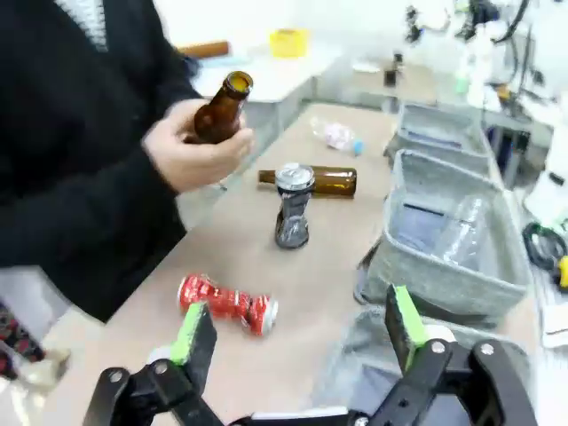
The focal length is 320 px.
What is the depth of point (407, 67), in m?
2.142
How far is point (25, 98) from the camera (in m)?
0.262
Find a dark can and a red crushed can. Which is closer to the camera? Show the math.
Dark can: pixel (295, 177), depth ≈ 44.1 cm
Red crushed can: pixel (255, 311), depth ≈ 36.9 cm
Depths: 36.9 < 44.1
Closer: red crushed can
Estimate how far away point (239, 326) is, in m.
0.400
